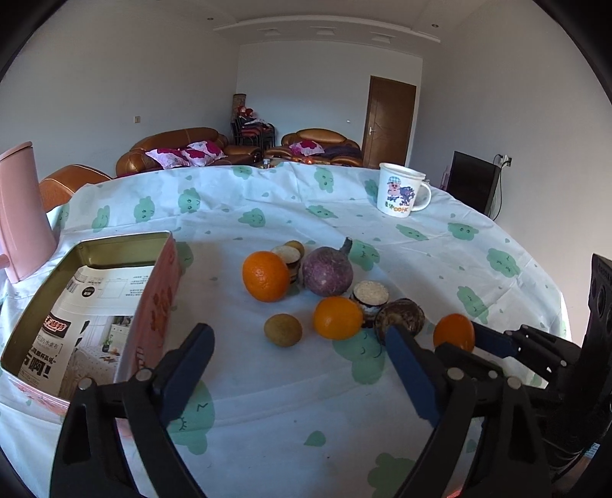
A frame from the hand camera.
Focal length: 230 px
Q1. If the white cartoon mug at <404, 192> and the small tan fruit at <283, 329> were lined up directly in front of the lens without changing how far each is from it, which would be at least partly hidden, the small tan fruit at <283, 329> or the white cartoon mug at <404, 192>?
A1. The white cartoon mug.

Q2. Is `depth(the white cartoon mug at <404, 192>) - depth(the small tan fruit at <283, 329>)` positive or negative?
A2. Positive.

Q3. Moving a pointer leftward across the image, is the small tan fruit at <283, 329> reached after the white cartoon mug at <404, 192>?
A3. Yes.

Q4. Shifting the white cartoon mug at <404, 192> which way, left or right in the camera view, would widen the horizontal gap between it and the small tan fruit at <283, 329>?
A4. Right.

